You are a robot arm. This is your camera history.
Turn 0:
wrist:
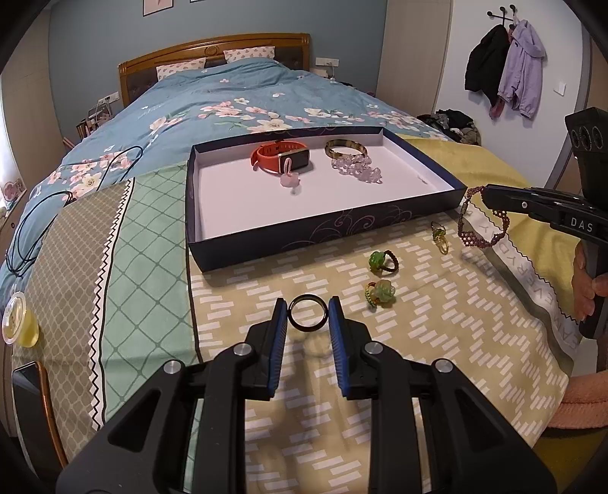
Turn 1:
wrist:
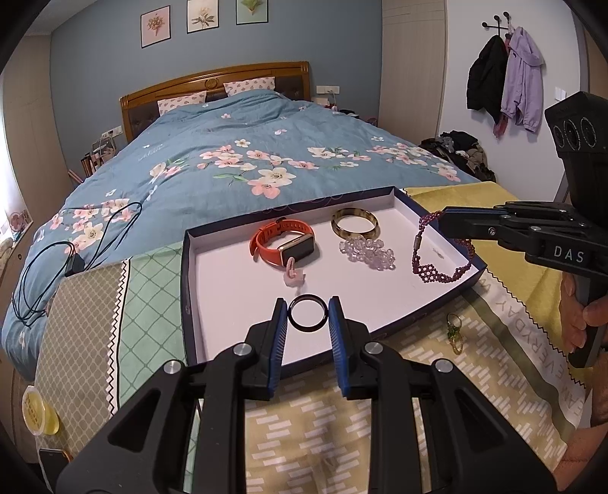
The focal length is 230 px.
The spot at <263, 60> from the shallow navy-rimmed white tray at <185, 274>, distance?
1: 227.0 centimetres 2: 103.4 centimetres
1
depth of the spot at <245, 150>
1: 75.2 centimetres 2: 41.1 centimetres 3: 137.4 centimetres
1
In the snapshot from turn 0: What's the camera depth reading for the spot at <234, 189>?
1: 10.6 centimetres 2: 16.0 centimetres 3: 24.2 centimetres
3
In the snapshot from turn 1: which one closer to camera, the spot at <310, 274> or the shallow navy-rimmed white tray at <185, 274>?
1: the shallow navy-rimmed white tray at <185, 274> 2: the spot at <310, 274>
1
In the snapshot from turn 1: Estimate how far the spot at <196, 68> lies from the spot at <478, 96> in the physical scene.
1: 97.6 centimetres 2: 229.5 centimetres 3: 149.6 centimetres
2
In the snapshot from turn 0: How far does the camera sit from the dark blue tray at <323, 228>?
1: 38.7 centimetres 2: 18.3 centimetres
2
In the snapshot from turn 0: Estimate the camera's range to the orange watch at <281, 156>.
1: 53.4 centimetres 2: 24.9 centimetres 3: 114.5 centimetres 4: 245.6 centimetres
2
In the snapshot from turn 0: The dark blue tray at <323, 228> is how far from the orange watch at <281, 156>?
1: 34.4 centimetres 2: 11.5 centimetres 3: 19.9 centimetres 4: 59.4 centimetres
2
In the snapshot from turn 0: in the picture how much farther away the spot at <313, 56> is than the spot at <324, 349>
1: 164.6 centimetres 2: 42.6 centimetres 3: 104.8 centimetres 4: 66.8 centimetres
1
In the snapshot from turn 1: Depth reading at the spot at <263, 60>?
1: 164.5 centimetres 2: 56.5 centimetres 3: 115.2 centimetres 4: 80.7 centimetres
1
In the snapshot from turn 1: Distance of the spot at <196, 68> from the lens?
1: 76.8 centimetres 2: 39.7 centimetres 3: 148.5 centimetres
3
